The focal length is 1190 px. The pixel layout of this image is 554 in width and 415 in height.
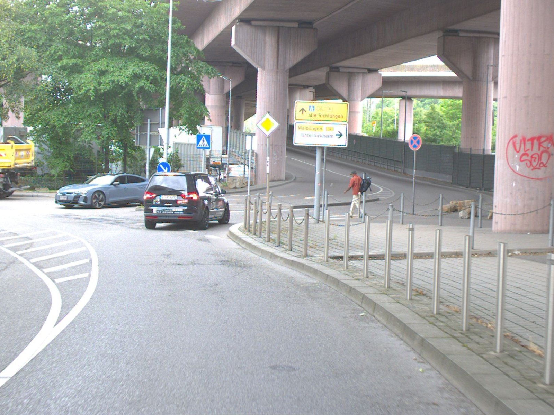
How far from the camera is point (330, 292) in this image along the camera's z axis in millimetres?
17033

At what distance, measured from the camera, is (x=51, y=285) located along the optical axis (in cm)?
1707

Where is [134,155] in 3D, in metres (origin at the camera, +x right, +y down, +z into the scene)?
(-8.28, -3.00, 68.86)

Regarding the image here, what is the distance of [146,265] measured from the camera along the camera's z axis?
21496mm

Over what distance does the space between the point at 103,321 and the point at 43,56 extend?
4908cm

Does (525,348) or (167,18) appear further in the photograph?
(167,18)

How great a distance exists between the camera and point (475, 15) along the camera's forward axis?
72510 millimetres

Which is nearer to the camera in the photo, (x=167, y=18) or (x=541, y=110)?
(x=541, y=110)

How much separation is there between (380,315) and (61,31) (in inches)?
2097

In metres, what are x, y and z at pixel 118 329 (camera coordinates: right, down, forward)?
(-1.67, 1.28, 12.49)

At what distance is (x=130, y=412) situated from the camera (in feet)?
26.1

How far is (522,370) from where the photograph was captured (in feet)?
29.9

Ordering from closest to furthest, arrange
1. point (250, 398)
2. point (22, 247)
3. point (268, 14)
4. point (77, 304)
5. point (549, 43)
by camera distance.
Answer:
1. point (250, 398)
2. point (77, 304)
3. point (22, 247)
4. point (549, 43)
5. point (268, 14)

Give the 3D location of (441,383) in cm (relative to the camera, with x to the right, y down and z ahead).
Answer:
(131, 140, 949)

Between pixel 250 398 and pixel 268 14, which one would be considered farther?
pixel 268 14

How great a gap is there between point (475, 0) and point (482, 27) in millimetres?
3766

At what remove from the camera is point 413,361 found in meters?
10.7

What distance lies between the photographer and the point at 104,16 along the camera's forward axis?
6099 centimetres

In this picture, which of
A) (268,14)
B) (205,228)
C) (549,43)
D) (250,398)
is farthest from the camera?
(268,14)

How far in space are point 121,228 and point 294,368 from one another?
2445 centimetres

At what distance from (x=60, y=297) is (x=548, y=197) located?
15634 millimetres

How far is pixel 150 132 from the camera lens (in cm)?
6262

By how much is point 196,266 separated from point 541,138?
1034cm
